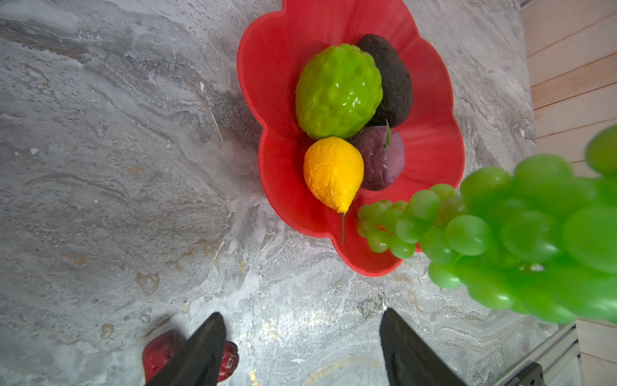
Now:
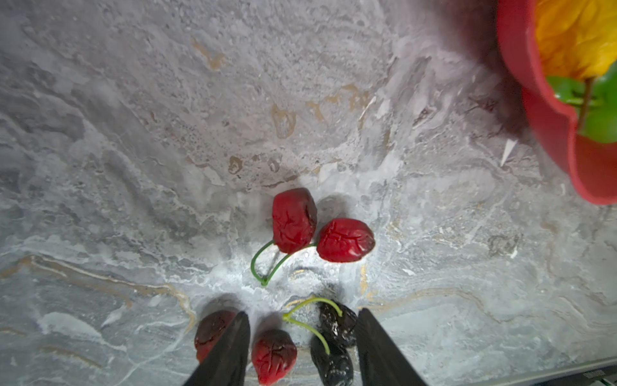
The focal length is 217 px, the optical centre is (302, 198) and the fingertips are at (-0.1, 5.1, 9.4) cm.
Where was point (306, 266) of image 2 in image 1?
out of view
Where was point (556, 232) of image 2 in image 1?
[410, 280]
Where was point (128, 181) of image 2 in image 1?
out of view
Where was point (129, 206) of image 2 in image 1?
out of view
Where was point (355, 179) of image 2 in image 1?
[223, 302]
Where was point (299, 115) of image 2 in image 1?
[162, 273]
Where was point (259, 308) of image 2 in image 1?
out of view
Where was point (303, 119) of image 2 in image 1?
[166, 275]
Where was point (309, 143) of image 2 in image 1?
[175, 290]
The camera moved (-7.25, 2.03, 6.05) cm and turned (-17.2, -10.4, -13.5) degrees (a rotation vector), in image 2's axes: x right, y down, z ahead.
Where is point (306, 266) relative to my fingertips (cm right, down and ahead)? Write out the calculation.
Match in image 1: out of view, so can't triangulate
Depth by eye ≈ 14.2 cm
Right of the camera ≈ 0.3 cm
Down from the camera ≈ 4.1 cm
From the fingertips = (right, down, depth) - fingertips = (0.3, 4.1, 14.2) - (-0.1, 5.1, 9.4) = (0.4, -1.0, 4.8) cm
If I closed now, would that point be between the fingertips? no
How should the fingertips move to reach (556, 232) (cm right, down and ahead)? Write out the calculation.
Match in image 1: (410, 280)
Lens distortion: small
Corrected for the turn = (410, 280) rotated by (17.2, 10.4, 13.5) degrees = (436, 244)
Shift in x = 436 - 556 = -120 px
Pixels from centre = 436 - 302 = 134 px
Depth = (focal length × move right - pixels from centre × move ahead) / shift = (217 × (-7.25) - 134 × 6.05) / (-120) = (-1573.25 - 810.7) / (-120) = -2383.95 / (-120) = 19.9 cm
Right of the camera ≈ 23.5 cm
Down from the camera ≈ 2.9 cm
From the fingertips = (right, down, depth) - fingertips = (23.5, 2.9, 19.9) - (-0.1, 5.1, 9.4) = (23.6, -2.2, 10.5) cm
If I closed now, would that point be between the fingertips? no
